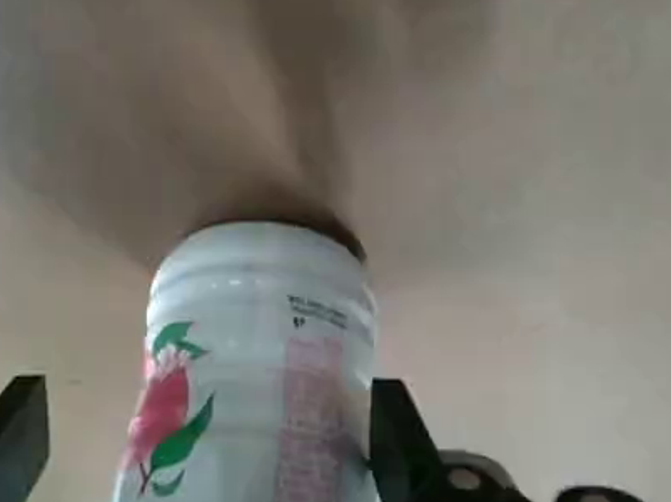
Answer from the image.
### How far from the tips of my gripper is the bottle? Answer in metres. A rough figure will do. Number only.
0.03

